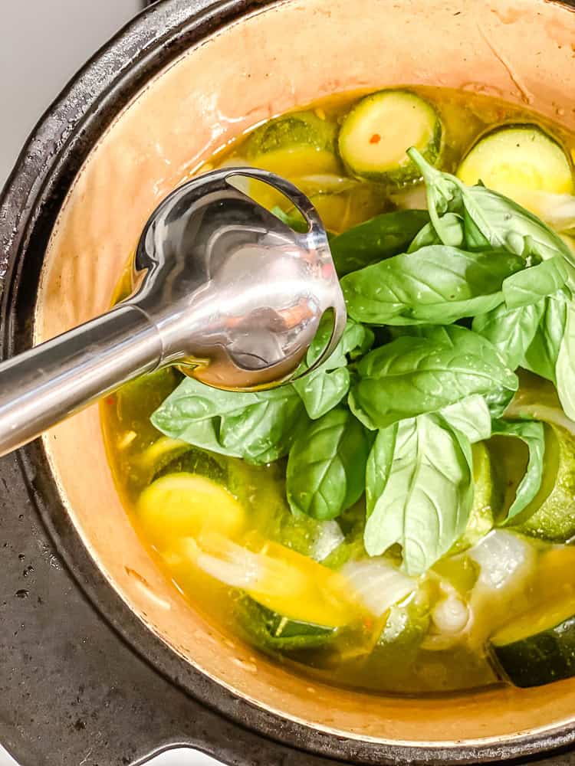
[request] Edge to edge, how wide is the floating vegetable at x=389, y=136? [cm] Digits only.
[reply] 3.7
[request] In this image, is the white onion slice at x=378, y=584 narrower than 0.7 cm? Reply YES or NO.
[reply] NO
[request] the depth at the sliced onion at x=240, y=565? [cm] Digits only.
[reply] 40.4
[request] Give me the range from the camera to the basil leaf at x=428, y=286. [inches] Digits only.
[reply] 13.7
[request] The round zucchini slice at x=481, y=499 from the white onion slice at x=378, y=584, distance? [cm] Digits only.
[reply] 4.4
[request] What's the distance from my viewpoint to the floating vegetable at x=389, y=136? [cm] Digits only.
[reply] 41.9
